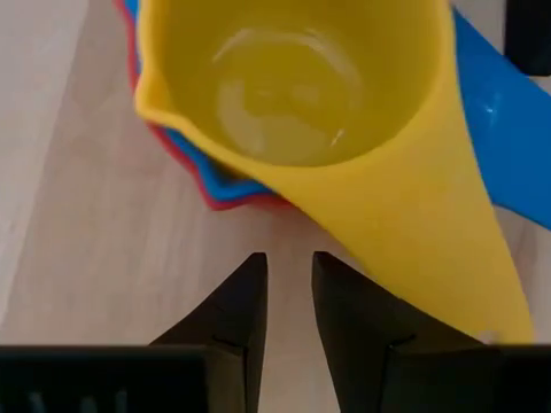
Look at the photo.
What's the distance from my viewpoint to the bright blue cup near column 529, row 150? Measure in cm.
9.6

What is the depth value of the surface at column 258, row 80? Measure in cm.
11.0

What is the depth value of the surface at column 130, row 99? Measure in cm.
14.9

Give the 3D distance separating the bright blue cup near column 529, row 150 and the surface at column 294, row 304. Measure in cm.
8.8

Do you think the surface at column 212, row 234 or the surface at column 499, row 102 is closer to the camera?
surface at column 499, row 102

